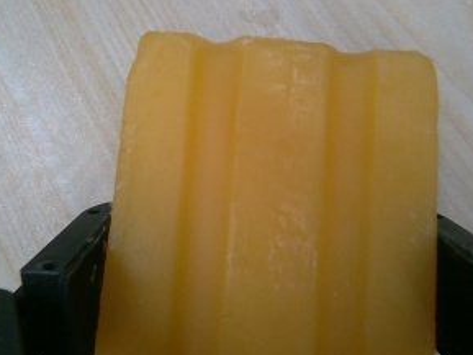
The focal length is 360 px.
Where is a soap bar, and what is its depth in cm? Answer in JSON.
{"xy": [269, 285], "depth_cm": 7.2}
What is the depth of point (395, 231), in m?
0.07
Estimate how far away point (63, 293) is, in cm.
6.3
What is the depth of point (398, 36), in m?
0.11
